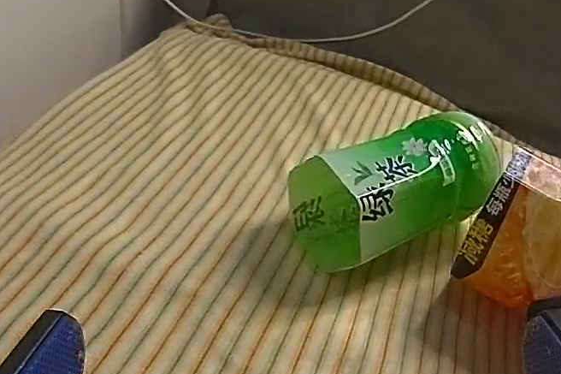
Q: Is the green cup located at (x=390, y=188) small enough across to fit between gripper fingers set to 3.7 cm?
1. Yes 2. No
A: 2
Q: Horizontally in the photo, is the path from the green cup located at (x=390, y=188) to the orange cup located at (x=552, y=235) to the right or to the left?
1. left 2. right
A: 2
